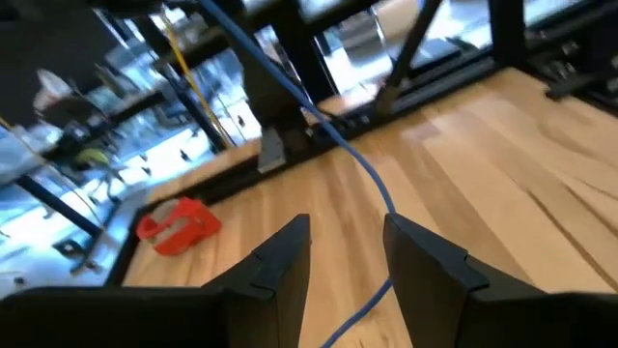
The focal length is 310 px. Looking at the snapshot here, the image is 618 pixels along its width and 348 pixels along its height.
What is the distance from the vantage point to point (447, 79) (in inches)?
20.41

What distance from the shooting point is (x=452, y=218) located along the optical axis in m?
0.34

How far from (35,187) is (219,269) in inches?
104.08

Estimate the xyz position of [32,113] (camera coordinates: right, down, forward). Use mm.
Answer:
(-2606, -592, 2881)

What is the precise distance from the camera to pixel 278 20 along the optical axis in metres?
0.80

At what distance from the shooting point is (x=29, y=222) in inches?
138.93

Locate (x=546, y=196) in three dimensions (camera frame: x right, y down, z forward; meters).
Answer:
(0.236, 0.020, 0.312)

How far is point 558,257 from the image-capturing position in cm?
26.7

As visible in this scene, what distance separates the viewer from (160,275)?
1.637 feet

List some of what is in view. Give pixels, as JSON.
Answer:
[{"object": "blue strand", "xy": [382, 187]}]

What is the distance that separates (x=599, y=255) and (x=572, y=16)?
43.4 cm

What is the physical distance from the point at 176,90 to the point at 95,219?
1770 mm

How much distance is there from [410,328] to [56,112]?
2.52m

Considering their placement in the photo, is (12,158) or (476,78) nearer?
(476,78)

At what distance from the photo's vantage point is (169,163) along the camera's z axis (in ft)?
10.43

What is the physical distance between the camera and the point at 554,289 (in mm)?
251

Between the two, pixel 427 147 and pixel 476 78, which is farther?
pixel 476 78

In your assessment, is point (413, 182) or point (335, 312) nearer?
point (335, 312)
